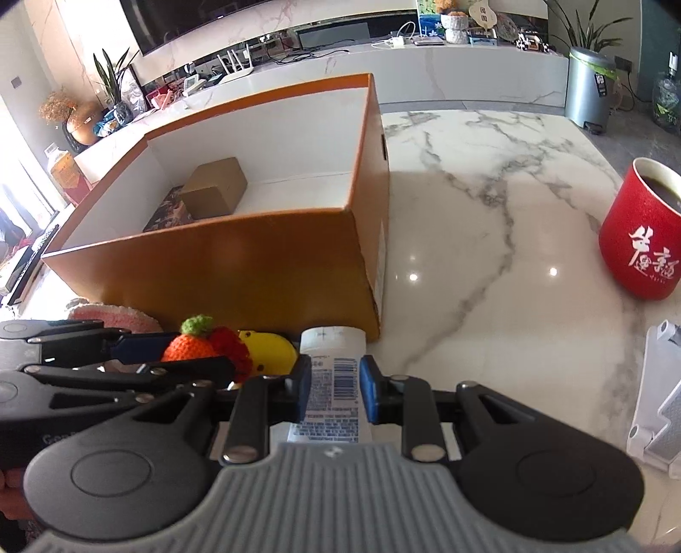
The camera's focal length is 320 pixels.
The orange box near [238, 271] to the white tube near [334, 374], how far? Measure in centimeters. Just the number.
=> 8.0
If I'm looking through this camera, how far away is the orange box near [238, 271]? Measure in centimeters. Just the number.
=> 16.9
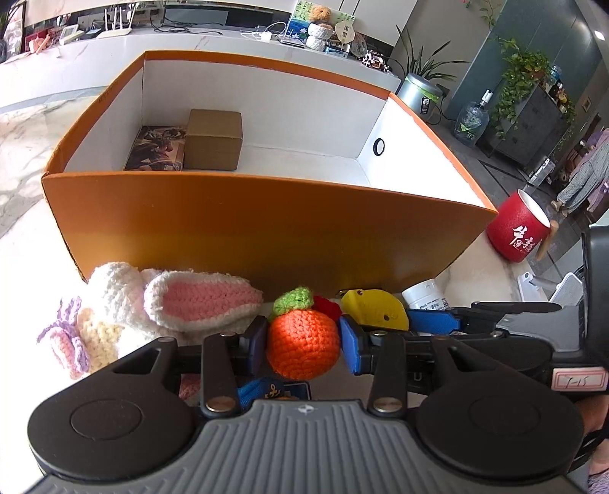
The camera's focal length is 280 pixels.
The spot at pixel [329, 30] to the spot at pixel [133, 227], how far? Measure in centimeters. Just the number.
=> 175.3
If I'm looking through this camera, how far away is the spot at pixel [246, 32]? Measure in centimeters. Just the number.
=> 126.1
